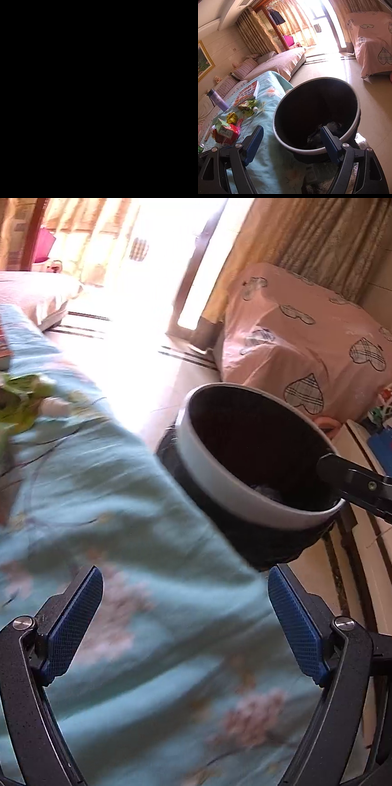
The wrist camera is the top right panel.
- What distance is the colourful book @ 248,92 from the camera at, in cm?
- The camera is 44.6 centimetres from the colourful book @ 248,92.
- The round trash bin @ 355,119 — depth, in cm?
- The camera is 12.2 centimetres from the round trash bin @ 355,119.
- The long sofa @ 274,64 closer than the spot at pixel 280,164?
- no
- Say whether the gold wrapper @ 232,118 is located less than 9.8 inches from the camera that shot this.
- no
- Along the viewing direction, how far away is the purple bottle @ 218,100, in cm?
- Somewhere near 46.3 centimetres.
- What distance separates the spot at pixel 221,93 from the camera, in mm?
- About 1641 millimetres.
